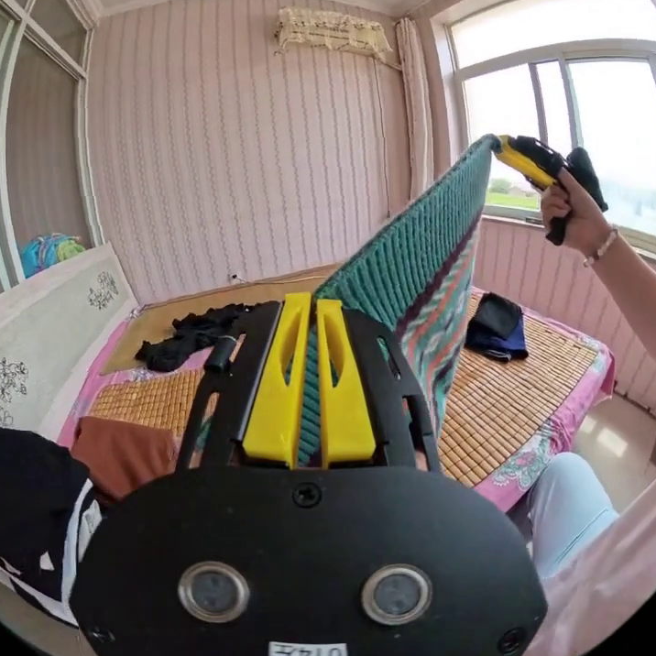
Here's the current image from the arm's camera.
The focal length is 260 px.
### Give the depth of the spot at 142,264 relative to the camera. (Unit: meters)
1.947

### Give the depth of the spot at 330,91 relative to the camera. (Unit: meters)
1.842

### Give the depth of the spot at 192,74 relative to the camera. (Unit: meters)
1.330

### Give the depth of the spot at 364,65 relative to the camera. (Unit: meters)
1.787

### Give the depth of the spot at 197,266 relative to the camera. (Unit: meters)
2.174

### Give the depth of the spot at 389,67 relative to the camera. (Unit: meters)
1.865

